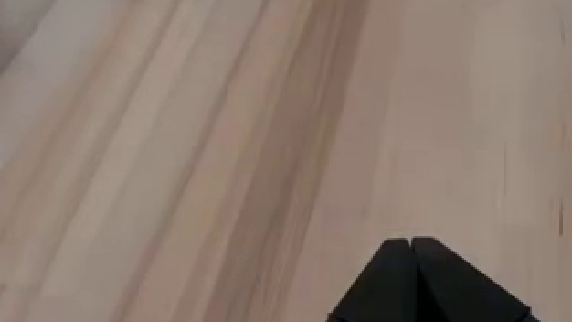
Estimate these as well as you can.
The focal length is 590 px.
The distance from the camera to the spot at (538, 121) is 245 mm.
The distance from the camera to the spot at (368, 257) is 206 mm.
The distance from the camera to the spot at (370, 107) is 250 mm.
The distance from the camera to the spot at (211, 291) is 199 mm.
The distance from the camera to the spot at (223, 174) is 229 mm.
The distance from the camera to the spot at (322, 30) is 280 mm.
